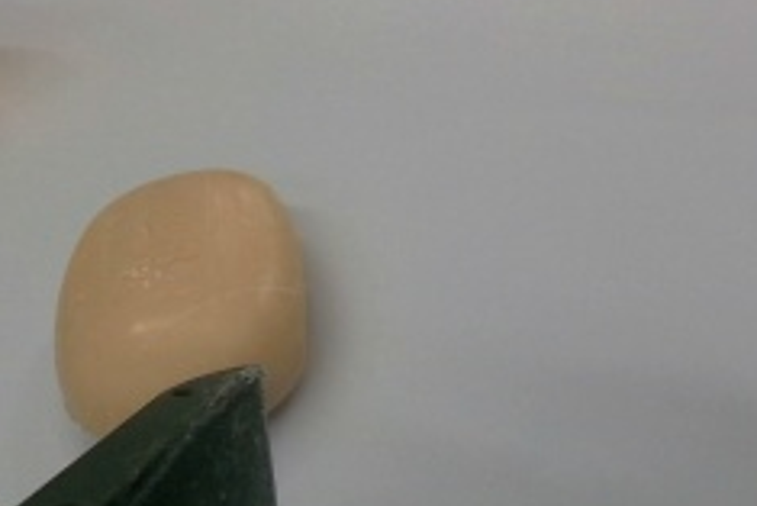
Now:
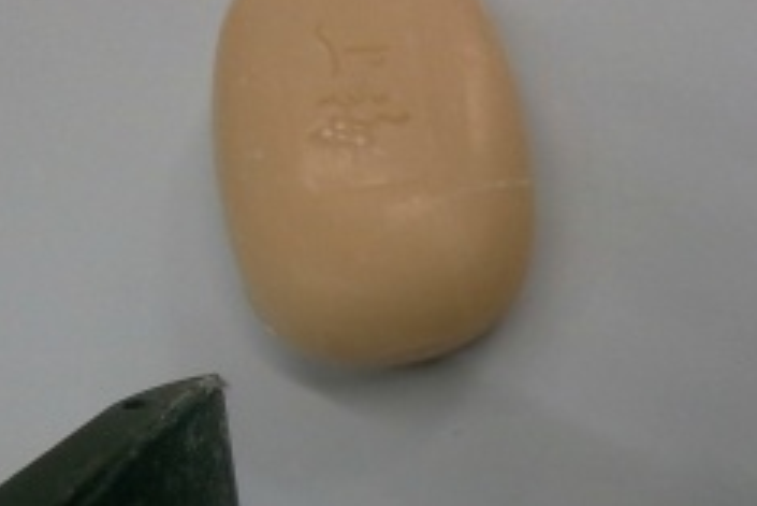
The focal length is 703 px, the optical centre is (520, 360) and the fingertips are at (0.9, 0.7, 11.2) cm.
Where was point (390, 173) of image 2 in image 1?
[178, 290]
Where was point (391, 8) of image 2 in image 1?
[199, 192]
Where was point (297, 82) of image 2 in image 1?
[120, 250]
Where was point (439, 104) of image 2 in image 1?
[222, 245]
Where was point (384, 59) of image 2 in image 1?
[187, 227]
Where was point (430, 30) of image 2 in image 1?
[225, 200]
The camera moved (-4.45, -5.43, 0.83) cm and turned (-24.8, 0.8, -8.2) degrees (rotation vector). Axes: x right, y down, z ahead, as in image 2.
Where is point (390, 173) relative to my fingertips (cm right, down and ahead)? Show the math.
In image 1: (178, 290)
Lens distortion: small
With the camera's turn undone = (178, 290) rotated by (24.8, -0.8, 8.2) degrees = (145, -118)
Shift in y = -118 - 173 = -291 px
Pixels from centre = -118 - 360 = -478 px
Depth = (focal length * move down - pixels from centre * move ahead) / shift = (703 * (-5.43) - (-478) * 0.83) / (-291) = (-3817.29 - (-396.74)) / (-291) = -3420.55 / (-291) = 11.8 cm
Right of the camera = (x - centre x) * depth / focal length = (390 - 520) * 11.8 / 703 = -2.2 cm
Down from the camera = (y - centre y) * depth / focal length = (173 - 360) * 11.8 / 703 = -3.1 cm
From the fingertips = (right, down, depth) - fingertips = (-2.2, -3.1, 11.8) - (0.9, 0.7, 11.2) = (-3.1, -3.8, 0.6) cm
If I closed now, would that point be between the fingertips? no
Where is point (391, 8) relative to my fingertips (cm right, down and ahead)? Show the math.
In image 1: (199, 192)
Lens distortion: small
With the camera's turn undone = (199, 192) rotated by (24.8, -0.8, 8.2) degrees = (162, -260)
Shift in y = -260 - 8 = -268 px
Pixels from centre = -260 - 360 = -620 px
Depth = (focal length * move down - pixels from centre * move ahead) / shift = (703 * (-5.43) - (-620) * 0.83) / (-268) = (-3817.29 - (-514.6)) / (-268) = -3302.69 / (-268) = 12.3 cm
Right of the camera = (x - centre x) * depth / focal length = (391 - 520) * 12.3 / 703 = -2.3 cm
Down from the camera = (y - centre y) * depth / focal length = (8 - 360) * 12.3 / 703 = -6.2 cm
From the fingertips = (right, down, depth) - fingertips = (-2.3, -6.2, 12.3) - (0.9, 0.7, 11.2) = (-3.2, -6.9, 1.1) cm
If I closed now, would that point be between the fingertips? no
